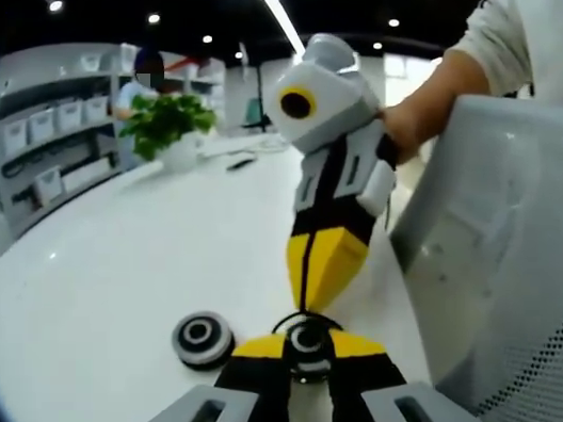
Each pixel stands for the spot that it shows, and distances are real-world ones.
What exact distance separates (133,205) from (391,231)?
534 mm

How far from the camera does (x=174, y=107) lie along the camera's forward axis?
0.643m

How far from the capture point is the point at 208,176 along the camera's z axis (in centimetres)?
61.0

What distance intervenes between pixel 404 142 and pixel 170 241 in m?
0.303

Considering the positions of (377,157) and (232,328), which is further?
(232,328)

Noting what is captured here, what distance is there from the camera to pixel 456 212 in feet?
0.558

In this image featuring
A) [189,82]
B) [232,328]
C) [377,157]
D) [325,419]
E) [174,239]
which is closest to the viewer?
[325,419]

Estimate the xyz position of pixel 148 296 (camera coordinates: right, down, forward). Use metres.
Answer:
(-0.132, 0.080, 0.183)

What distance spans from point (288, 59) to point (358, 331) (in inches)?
215.96

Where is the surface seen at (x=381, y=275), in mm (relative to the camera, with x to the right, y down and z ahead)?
(90, 58, 186)

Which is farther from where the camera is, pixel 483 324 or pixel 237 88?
pixel 237 88

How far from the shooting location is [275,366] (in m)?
0.071

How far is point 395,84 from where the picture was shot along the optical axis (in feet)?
13.258

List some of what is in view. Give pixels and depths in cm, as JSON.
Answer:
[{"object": "wheel", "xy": [308, 339], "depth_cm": 11.4}]

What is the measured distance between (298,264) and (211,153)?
3.201ft

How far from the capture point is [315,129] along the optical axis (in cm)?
16.3

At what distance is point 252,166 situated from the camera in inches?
25.76

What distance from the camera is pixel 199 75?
345.4 centimetres
